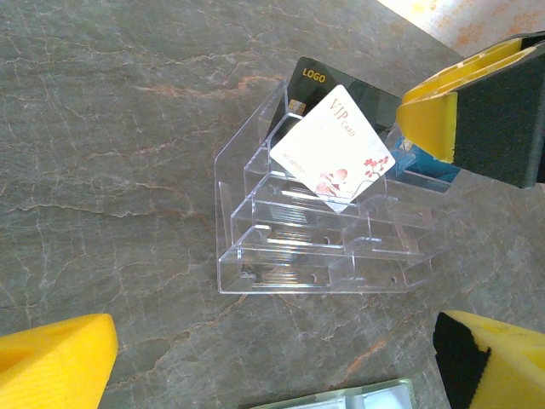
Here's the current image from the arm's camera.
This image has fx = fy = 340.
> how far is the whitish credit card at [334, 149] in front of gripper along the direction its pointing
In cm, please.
Along where the gripper points, the separation between its tips and the whitish credit card at [334, 149] is 13.1 cm.
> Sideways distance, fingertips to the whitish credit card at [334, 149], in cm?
With respect to the gripper tips, the lateral displacement of the whitish credit card at [334, 149] is 3.7 cm right.
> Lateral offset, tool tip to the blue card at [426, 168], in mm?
The side-to-side move that centers the gripper on the blue card at [426, 168] is 121 mm right.
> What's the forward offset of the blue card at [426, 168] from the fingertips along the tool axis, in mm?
To be level with the blue card at [426, 168], the gripper must still advance 184 mm.
